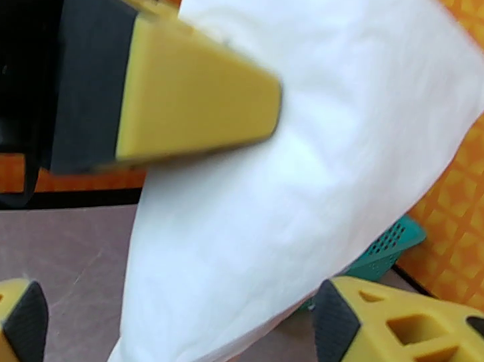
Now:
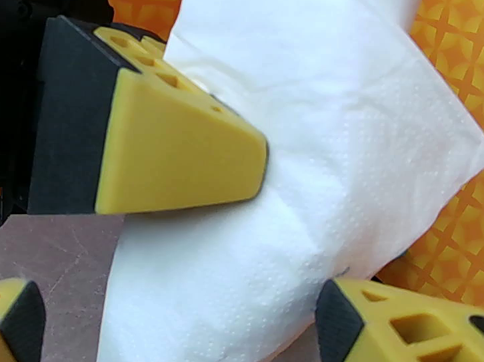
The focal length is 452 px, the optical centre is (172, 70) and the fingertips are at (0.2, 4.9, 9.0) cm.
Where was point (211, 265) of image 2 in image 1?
[231, 206]
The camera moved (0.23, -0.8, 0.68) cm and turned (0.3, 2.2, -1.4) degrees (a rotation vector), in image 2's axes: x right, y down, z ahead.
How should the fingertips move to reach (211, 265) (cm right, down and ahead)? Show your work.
In image 1: (231, 206)
Lens distortion: too large to triangulate
Depth by eye ≈ 9.6 cm
Right of the camera ≈ 0.9 cm
Down from the camera ≈ 4.5 cm
Offset = (right, down, depth) - fingertips = (0.9, 4.5, 9.6) - (0.2, 4.9, 9.0) = (0.7, -0.4, 0.6) cm
Is that point where the fingertips would close? maybe
